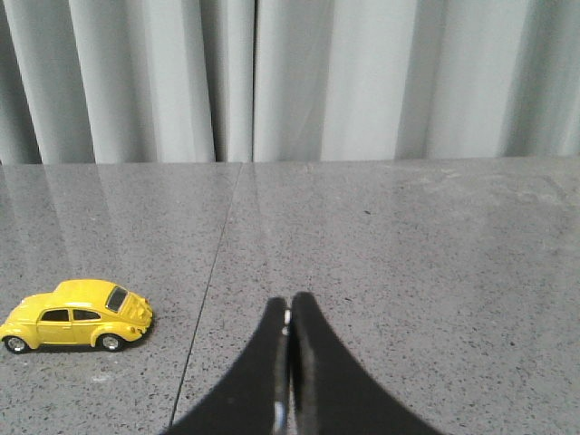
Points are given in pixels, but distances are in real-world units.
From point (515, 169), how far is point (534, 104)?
117 millimetres

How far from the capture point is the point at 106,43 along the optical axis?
25.80 inches

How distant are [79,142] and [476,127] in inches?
25.19

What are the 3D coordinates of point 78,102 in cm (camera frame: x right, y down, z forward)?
(-33.5, -16.7, 72.2)

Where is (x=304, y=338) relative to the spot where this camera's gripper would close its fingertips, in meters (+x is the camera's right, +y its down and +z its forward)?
(0.001, -0.006, -0.027)

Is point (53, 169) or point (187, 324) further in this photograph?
point (53, 169)

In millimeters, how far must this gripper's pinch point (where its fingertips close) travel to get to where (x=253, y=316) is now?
257

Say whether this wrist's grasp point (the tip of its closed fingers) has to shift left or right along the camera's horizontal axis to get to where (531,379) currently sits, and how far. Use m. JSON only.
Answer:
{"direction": "right", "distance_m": 0.161}

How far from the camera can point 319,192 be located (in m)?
0.598

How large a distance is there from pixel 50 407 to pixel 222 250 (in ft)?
0.687

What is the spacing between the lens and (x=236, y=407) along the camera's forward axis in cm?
6.7

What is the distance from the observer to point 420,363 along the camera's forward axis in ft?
1.035

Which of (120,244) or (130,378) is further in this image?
(120,244)

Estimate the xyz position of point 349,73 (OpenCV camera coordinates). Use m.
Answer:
(0.092, -0.197, 0.663)

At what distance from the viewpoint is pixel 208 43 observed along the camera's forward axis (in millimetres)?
658

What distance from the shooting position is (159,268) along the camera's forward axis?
1.417 ft

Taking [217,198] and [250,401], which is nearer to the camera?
[250,401]

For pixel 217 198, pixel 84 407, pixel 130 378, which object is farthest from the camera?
pixel 217 198

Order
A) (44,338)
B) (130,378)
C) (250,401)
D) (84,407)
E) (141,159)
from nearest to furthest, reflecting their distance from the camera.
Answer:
(250,401) < (84,407) < (130,378) < (44,338) < (141,159)

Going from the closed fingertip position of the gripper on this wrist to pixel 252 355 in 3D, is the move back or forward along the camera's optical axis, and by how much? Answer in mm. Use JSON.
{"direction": "back", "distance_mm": 33}

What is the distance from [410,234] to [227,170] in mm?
308

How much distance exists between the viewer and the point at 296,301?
109 millimetres

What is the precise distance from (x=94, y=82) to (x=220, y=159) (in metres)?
0.216

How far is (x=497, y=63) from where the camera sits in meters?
0.653

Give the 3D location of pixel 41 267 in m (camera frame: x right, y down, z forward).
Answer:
(-0.239, 0.059, 0.437)

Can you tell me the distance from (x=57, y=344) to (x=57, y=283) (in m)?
0.099

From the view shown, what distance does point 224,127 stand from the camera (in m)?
0.706
